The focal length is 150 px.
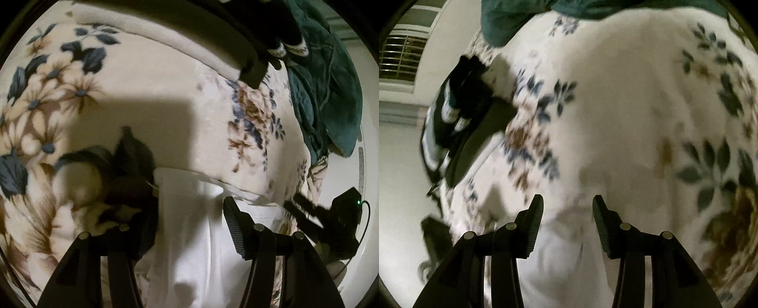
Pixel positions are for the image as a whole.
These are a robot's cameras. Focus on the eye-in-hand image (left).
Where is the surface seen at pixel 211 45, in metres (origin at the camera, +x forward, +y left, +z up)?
(0.123, -0.023, 0.130)

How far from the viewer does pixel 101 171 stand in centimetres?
9.3

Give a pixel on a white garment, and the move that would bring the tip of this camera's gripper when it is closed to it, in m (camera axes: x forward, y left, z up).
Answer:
(189, 237), offset (-0.009, 0.001, -0.037)

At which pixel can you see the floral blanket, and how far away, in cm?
[154,83], 11.5 cm

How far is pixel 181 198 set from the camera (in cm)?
12.2

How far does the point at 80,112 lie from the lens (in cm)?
8.1

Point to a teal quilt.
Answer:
(332, 94)

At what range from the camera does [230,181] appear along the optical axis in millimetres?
171

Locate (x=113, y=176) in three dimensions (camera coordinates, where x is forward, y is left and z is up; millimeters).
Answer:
(99, 59, -12)

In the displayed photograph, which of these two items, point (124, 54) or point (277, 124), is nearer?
point (124, 54)

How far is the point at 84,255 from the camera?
1.89 inches

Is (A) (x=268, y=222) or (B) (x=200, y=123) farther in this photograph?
(A) (x=268, y=222)

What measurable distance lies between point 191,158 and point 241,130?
8.7 cm

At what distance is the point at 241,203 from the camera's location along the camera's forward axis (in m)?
0.160

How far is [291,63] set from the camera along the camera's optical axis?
271 millimetres

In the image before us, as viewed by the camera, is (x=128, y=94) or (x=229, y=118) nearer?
(x=128, y=94)

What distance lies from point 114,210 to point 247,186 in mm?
166

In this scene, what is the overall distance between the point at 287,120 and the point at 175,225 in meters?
0.316

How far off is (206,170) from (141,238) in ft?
0.323

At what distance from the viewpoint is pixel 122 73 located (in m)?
0.097
